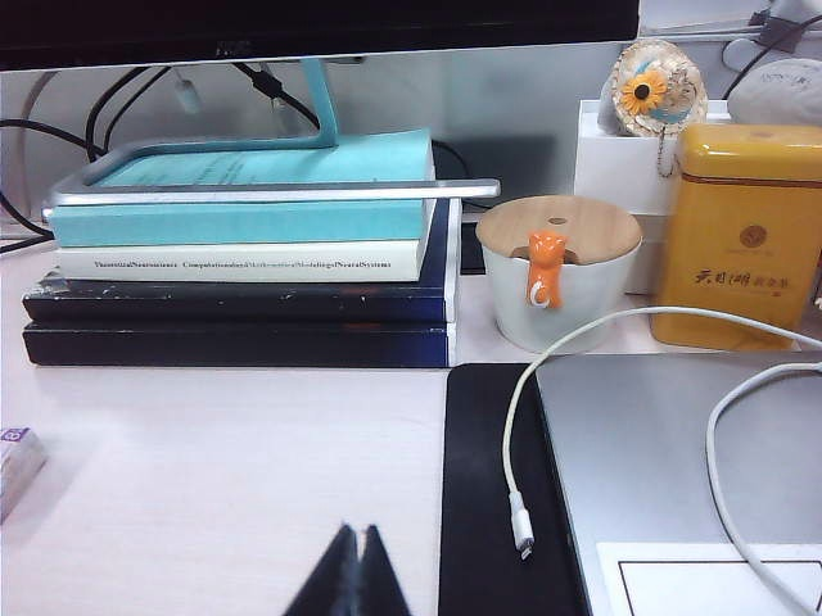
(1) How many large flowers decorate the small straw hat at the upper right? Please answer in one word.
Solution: One
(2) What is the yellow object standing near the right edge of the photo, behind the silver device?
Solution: It is a yellow tin with a lid.
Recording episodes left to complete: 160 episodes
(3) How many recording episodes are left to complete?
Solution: 160 episodes
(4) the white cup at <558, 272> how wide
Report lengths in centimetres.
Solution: 9.0 centimetres
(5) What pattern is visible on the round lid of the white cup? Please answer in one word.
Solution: Woodgrain
